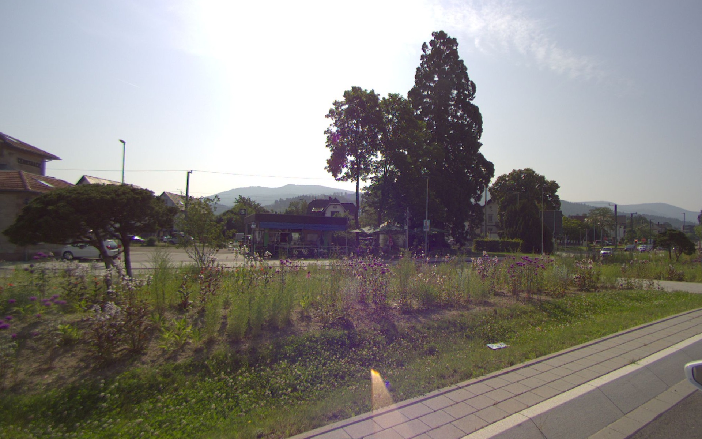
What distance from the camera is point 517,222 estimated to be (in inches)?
2129

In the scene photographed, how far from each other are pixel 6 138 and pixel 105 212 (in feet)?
111

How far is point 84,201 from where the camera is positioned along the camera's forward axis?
6.16 metres

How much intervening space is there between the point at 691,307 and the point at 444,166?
43731 millimetres

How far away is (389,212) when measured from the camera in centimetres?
3855

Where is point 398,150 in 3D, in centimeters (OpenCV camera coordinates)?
(437, -667, 3486)

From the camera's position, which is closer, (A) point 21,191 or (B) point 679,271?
(B) point 679,271

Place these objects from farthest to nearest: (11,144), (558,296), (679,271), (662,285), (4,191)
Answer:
(11,144) → (4,191) → (679,271) → (662,285) → (558,296)

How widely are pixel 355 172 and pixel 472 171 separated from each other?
15964mm

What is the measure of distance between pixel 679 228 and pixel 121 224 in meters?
29.8

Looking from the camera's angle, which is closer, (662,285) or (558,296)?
(558,296)

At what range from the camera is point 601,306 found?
282 inches

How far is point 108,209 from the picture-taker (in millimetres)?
6605

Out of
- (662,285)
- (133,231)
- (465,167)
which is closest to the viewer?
(133,231)

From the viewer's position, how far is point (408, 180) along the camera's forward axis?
127ft

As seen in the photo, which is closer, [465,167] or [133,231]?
[133,231]

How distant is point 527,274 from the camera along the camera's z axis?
7.49 meters

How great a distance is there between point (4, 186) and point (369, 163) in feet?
97.6

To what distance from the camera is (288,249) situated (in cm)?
3418

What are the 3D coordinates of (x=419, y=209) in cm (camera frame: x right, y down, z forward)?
(616, -112, 3353)

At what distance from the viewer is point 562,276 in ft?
31.1

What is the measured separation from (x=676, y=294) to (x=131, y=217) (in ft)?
39.3

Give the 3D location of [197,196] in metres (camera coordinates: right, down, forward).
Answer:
(-5.57, -0.88, 12.86)
